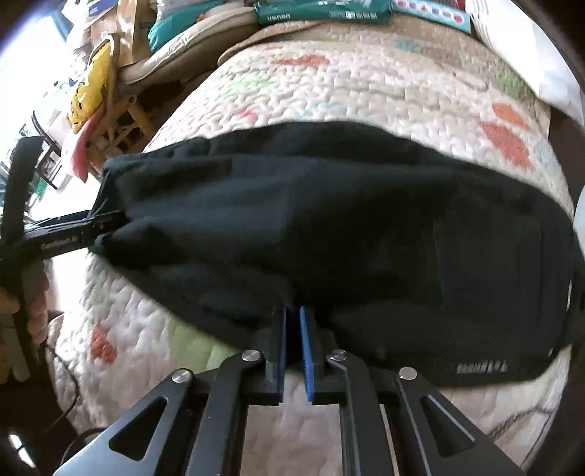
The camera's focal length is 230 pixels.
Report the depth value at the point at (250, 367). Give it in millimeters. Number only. 70
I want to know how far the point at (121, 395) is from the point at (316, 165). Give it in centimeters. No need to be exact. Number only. 25
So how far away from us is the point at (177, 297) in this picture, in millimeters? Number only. 147
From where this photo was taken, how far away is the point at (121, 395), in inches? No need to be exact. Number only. 5
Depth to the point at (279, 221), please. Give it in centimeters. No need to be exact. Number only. 13
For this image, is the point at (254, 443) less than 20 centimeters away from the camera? Yes.
